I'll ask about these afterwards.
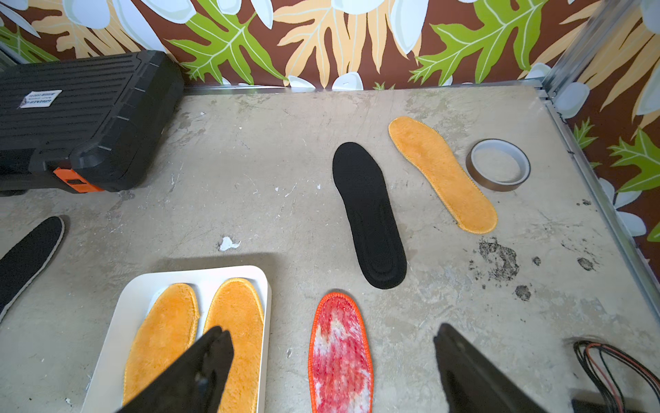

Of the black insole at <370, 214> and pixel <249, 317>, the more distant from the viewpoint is the black insole at <370, 214>.
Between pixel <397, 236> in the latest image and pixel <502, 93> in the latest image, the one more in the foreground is pixel <397, 236> in the latest image.
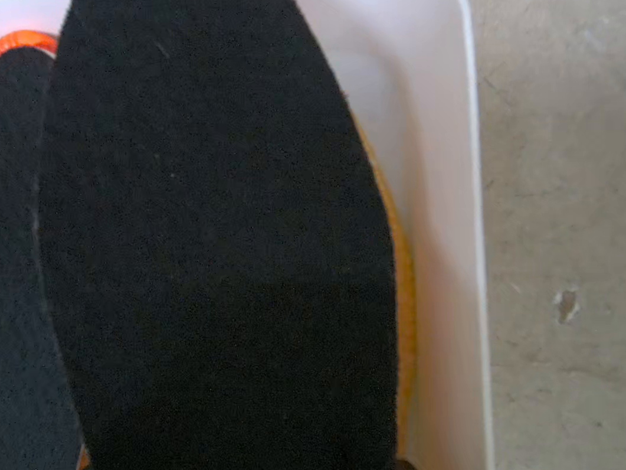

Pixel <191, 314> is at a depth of 7.9 centimetres.
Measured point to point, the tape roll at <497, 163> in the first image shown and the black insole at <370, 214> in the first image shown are 22.8 centimetres apart.
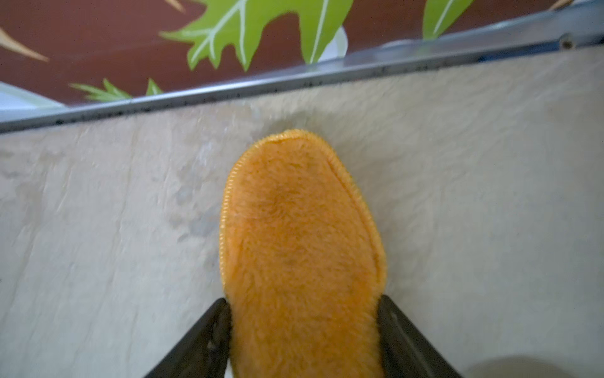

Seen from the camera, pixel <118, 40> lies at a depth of 10.6 centimetres.
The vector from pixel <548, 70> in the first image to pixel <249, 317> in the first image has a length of 70.1 centimetres.
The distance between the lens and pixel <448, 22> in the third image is 12.4 centimetres.
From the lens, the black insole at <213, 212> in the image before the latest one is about 8.2 centimetres away.
